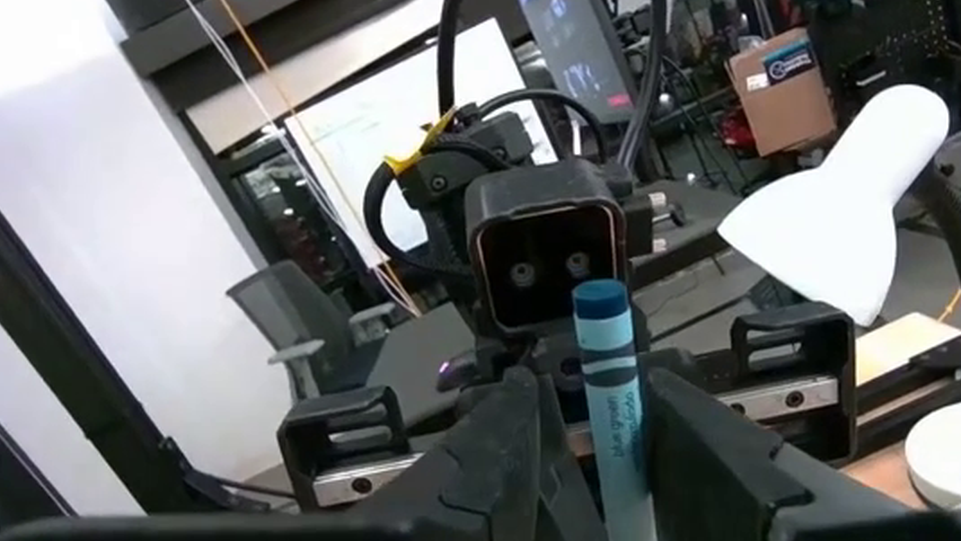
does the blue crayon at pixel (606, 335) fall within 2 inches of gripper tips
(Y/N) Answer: Y
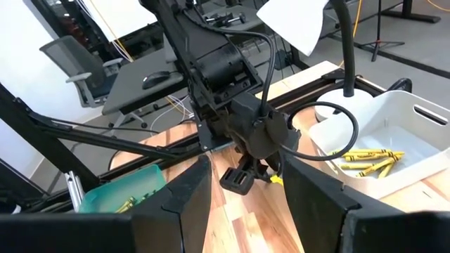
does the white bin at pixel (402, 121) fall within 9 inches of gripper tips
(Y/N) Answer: N
